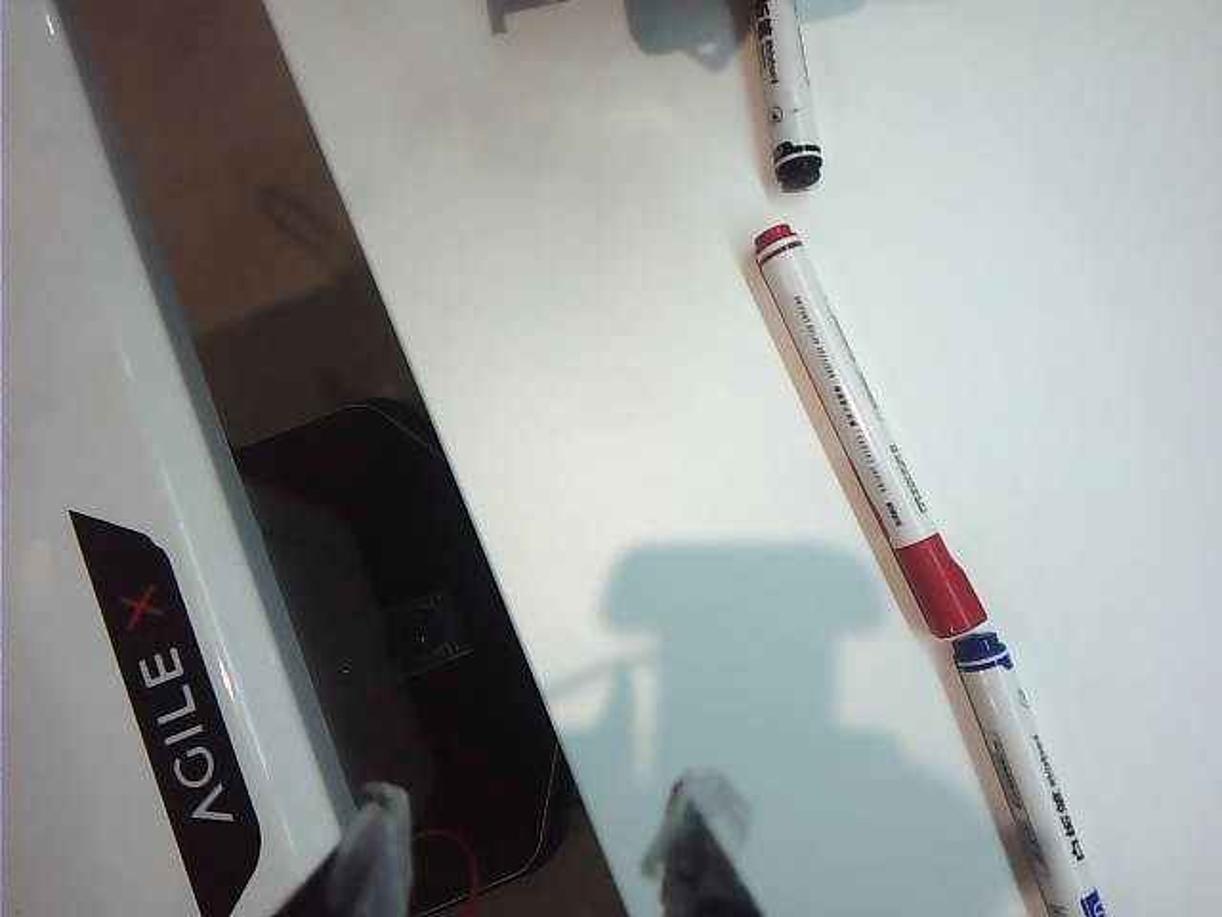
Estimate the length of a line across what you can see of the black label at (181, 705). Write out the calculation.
Physical span: about 2.7 cm
Edge pixels: (137, 720), (215, 694)
Apparent span = sqrt((215 - 137)^2 + (720 - 694)^2) = 82 px
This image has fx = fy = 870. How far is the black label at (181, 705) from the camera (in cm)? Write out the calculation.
Distance from the camera = focal length * physical span / apparent span = 870 * 2.7 / 82 = 28.6 cm
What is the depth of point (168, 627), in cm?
29.2
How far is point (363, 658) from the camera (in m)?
0.823
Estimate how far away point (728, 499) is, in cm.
29.4
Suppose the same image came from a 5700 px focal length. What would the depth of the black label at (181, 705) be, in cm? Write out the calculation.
Distance from the camera = focal length * physical span / apparent span = 5700 * 2.7 / 82 = 187.7 cm
